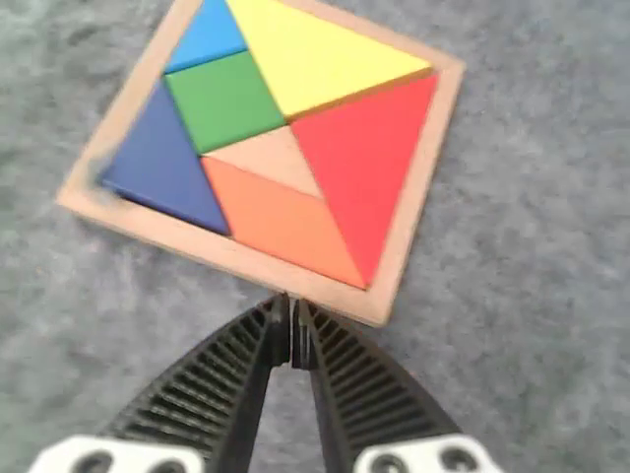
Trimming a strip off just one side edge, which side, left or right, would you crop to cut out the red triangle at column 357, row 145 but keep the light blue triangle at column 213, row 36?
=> right
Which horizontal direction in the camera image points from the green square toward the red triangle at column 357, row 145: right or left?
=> right
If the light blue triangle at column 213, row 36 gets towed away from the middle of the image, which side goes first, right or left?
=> left
